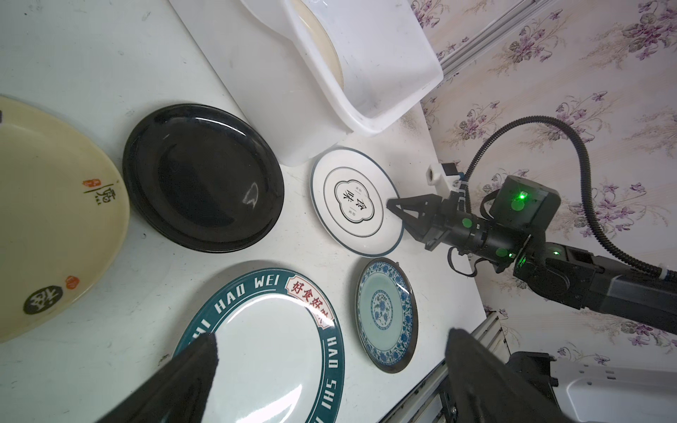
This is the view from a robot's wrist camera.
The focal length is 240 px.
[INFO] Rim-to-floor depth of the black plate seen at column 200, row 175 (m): 0.014
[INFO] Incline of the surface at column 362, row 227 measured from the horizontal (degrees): 3
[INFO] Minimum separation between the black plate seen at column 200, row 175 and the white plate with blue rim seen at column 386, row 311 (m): 0.158
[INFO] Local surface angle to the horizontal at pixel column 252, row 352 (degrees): 1
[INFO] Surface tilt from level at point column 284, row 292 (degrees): 26
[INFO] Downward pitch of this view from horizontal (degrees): 43
